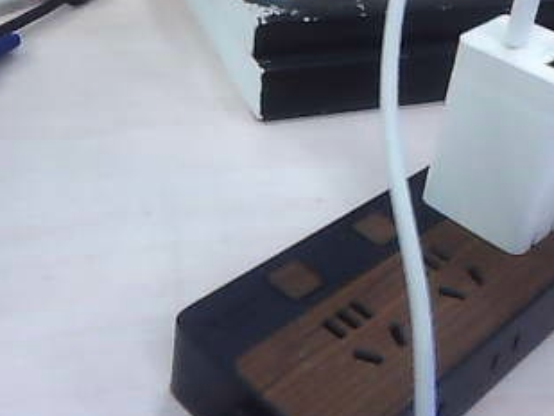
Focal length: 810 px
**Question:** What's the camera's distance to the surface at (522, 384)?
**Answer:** Approx. 27.7 cm

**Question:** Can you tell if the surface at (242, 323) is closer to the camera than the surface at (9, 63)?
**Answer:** Yes

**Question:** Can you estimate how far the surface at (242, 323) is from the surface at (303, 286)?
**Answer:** Approx. 2.6 cm

